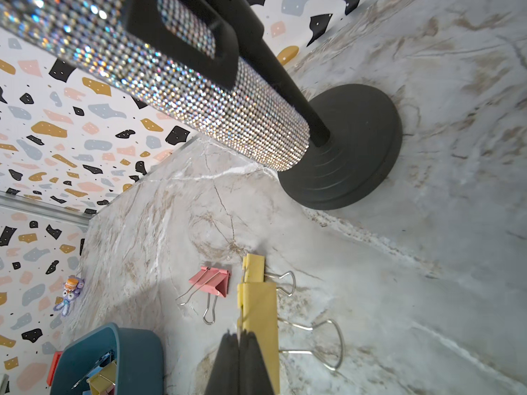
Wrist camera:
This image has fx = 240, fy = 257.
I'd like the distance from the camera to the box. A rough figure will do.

28 centimeters

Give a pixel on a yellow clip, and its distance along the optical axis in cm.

(259, 322), 12 centimeters

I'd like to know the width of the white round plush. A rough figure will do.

White round plush not found

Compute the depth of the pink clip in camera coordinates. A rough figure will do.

27 centimeters

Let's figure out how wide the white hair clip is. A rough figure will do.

White hair clip not visible

